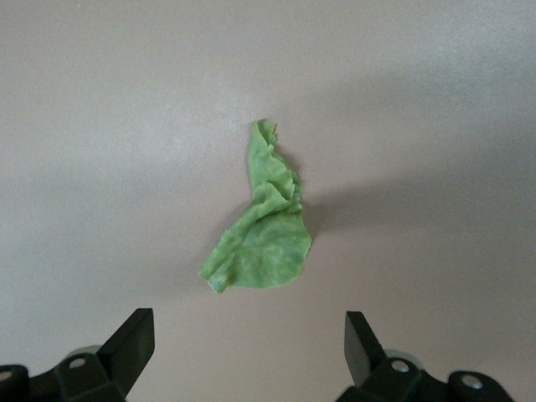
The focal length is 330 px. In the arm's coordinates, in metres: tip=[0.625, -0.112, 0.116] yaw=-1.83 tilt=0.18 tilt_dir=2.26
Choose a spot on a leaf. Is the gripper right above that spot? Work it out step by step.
Leaf: at (260, 253)
Where the gripper would land: (272, 244)
Offset right in the picture ≈ -0.011 m
Offset up in the picture ≈ -0.009 m
Picture right, in the arm's axes = (cos(yaw), sin(yaw)) = (cos(-1.83), sin(-1.83)) = (-0.256, -0.967)
Picture up, in the arm's axes = (-sin(yaw), cos(yaw)) = (0.967, -0.256)
Move = offset right × picture right + offset up × picture up = -0.011 × (-0.256, -0.967) + (-0.009) × (0.967, -0.256) = (-0.006, 0.013) m
Goal = tip + move = (0.625, -0.112) + (-0.006, 0.013) = (0.619, -0.099) m
Length of the move = √((-0.006)² + 0.013²) = 0.014 m
Lined up (within 0.02 m)? 0.014 < 0.02, so yes
